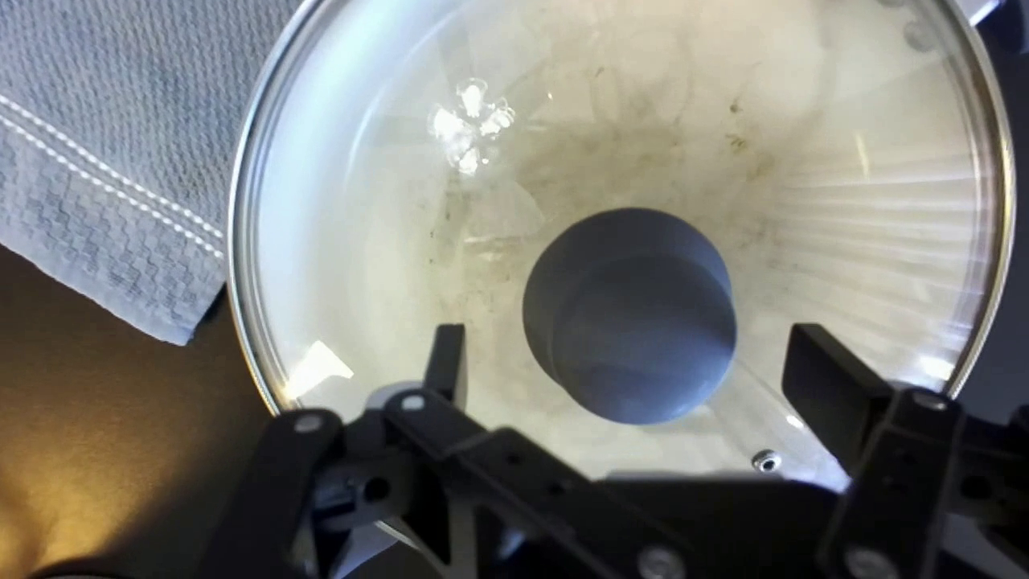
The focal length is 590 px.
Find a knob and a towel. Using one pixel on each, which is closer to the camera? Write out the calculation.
Knob: pixel (634, 322), depth ≈ 16.2 cm
Towel: pixel (152, 112), depth ≈ 25.8 cm
Depths: 16.2 < 25.8
Closer to the camera: knob
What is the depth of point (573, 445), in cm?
31.7
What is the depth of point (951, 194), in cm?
22.3
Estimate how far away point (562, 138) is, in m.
0.266
